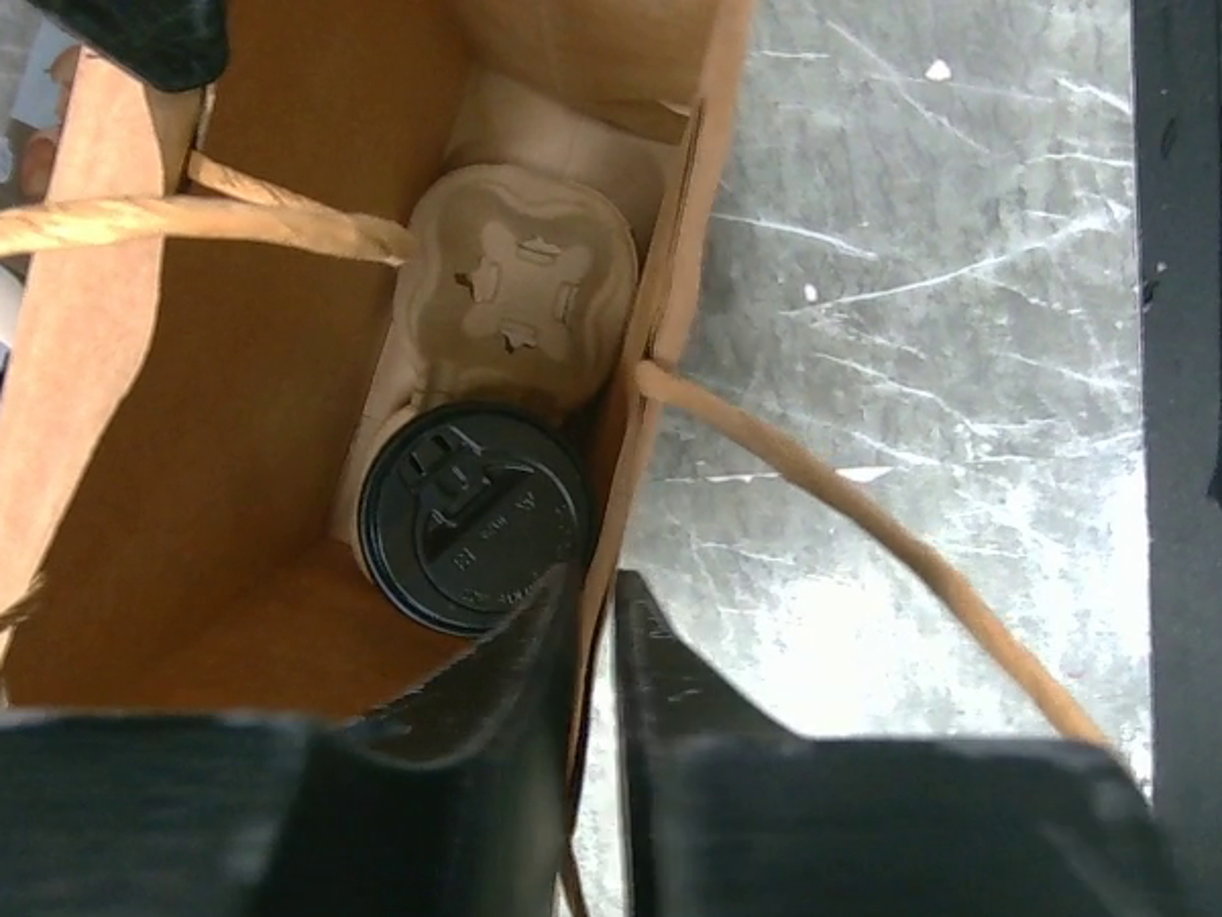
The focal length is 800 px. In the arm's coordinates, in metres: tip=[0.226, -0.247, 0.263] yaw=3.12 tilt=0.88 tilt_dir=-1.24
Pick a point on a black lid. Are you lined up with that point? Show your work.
Black lid: at (475, 500)
Spot straight below the gripper: (820, 497)
Gap right in the image ≈ -0.088 m
Gap up in the image ≈ 0.006 m
Image right, in the arm's axes = (cos(yaw), sin(yaw)) = (cos(3.12), sin(3.12)) = (-1.000, 0.022)
Image up, in the arm's axes = (-sin(yaw), cos(yaw)) = (-0.022, -1.000)
Move = gap right · image right + gap up · image up = -0.088 · (-1.000, 0.022) + 0.006 · (-0.022, -1.000) = (0.088, -0.008) m
Target = tip + move = (0.226, -0.247) + (0.088, -0.008) = (0.314, -0.255) m
Length of the move = √(0.088² + (-0.008)²) = 0.088 m
Lined up (within 0.02 m)? 0.088 ≥ 0.02, so no
